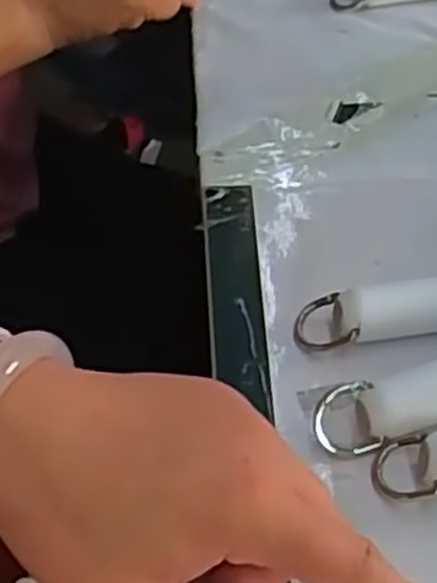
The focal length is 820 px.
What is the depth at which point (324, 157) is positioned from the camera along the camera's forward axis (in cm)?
46.4

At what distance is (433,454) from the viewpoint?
305 millimetres

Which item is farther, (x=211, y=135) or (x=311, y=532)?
(x=211, y=135)

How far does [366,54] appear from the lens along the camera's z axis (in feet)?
1.78

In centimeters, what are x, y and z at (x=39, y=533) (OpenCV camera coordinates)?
(-4.9, 6.7, 23.0)

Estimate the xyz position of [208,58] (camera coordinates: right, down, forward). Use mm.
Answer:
(-5, -144, 530)

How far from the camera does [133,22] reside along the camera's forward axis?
0.52 meters

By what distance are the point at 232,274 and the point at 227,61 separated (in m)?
0.19

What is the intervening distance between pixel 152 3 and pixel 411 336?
0.28m

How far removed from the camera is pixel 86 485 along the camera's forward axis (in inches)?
9.03

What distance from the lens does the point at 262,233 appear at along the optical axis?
0.42 m

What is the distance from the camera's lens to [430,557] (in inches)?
11.51

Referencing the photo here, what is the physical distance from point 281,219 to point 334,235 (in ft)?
0.09

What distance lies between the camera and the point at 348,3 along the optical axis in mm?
584

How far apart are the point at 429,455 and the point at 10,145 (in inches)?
16.12

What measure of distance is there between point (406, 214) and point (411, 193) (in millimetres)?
19

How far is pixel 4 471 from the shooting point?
0.759ft

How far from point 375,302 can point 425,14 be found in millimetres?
314

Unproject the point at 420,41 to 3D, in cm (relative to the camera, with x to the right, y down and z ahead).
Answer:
(13.7, -16.8, 55.8)

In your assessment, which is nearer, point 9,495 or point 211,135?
point 9,495
